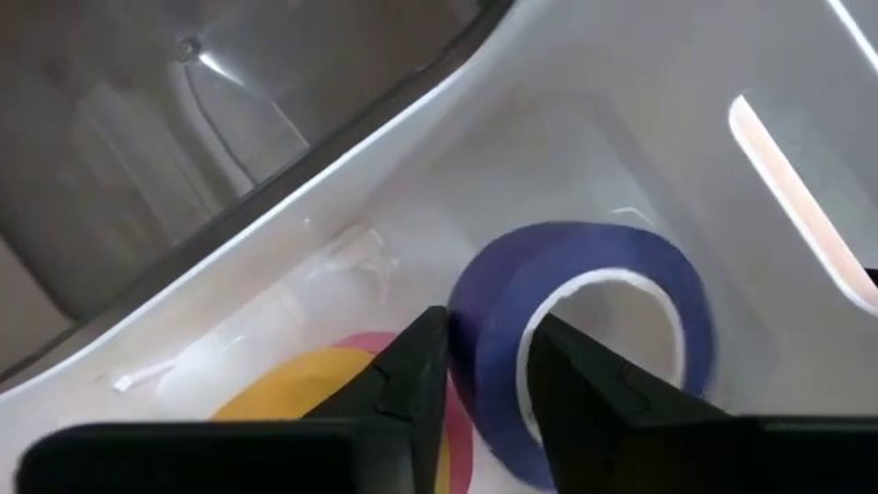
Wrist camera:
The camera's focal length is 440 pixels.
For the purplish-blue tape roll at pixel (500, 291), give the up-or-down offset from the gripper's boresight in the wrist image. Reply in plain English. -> Offset is 0.6 inches up.
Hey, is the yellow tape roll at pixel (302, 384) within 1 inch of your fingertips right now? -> no
